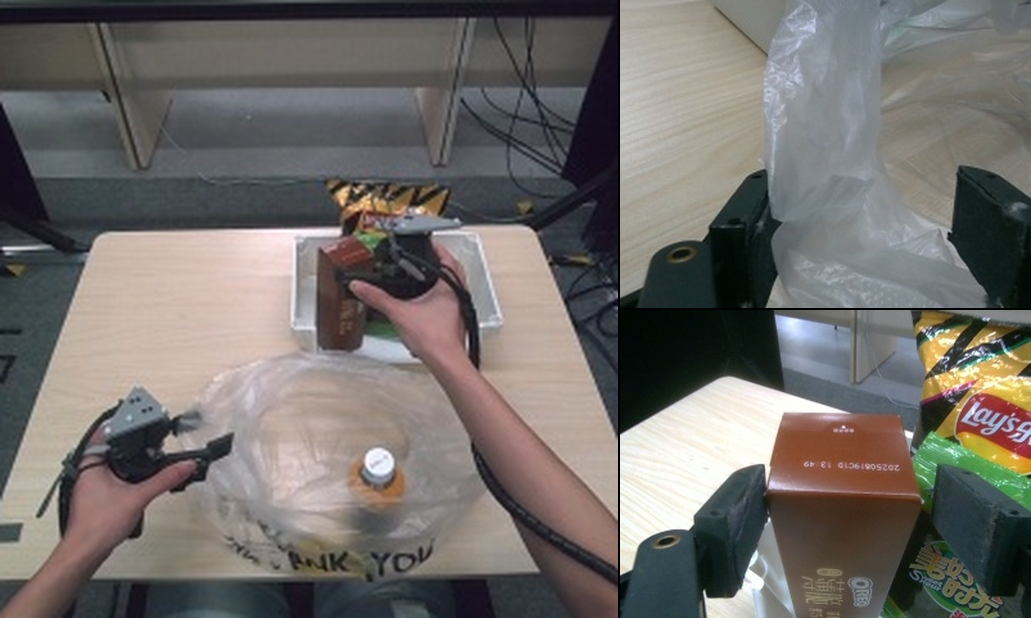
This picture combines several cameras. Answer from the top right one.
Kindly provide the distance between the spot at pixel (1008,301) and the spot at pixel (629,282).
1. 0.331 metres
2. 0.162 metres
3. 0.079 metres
2. 0.162 metres
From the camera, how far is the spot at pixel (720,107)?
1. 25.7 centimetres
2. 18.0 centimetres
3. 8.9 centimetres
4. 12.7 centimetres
1. 25.7 centimetres
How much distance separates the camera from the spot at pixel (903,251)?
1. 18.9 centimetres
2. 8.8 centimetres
1. 18.9 centimetres
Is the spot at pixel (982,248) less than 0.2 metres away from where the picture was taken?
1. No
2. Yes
2. Yes
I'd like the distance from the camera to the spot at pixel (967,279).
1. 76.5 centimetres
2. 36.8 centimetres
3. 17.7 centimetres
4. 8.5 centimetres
3. 17.7 centimetres
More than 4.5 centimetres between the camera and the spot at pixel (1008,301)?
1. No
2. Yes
2. Yes
